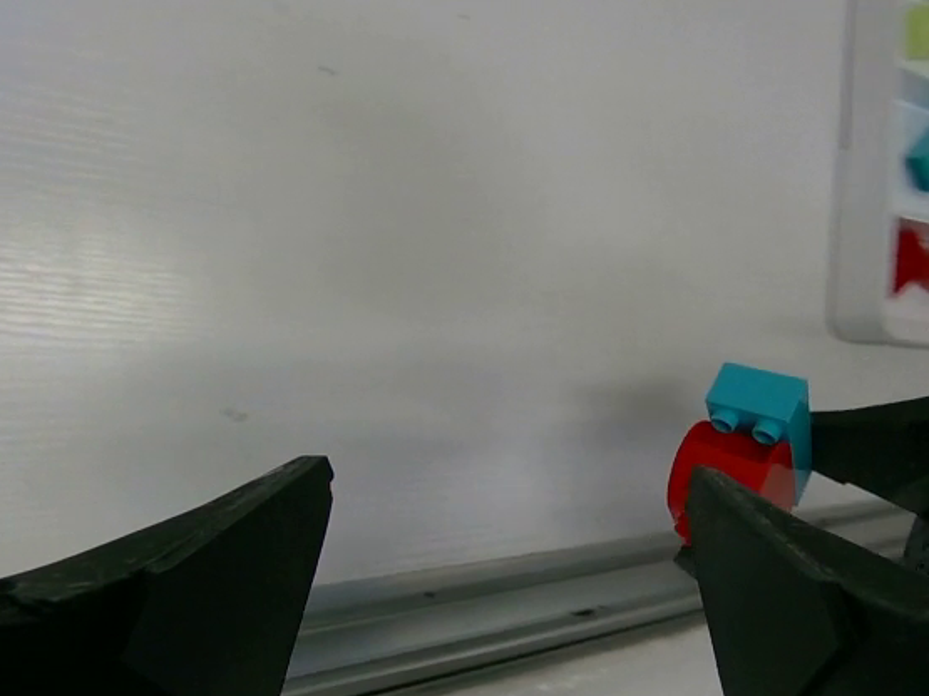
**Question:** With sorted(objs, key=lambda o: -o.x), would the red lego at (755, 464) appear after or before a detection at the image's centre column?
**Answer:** before

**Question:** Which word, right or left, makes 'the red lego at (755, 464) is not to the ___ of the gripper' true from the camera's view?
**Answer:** left

